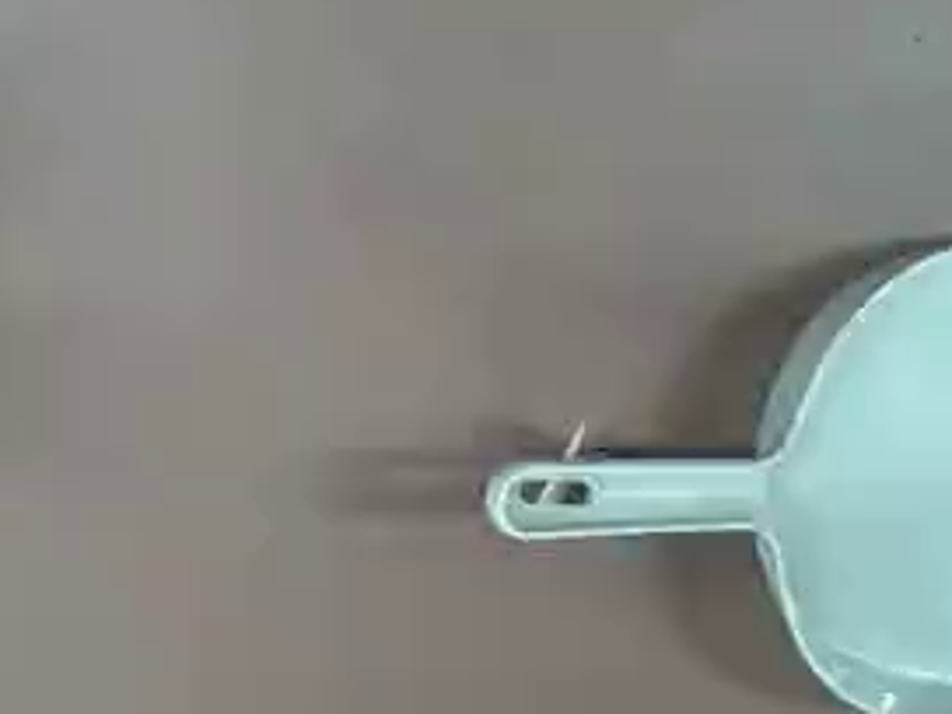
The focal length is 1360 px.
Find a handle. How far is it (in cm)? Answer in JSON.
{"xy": [540, 498], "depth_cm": 58.4}
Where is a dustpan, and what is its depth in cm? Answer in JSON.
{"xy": [908, 498], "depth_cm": 62.2}
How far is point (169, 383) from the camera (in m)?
0.621
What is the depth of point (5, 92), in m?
0.594
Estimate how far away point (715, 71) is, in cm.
59.0
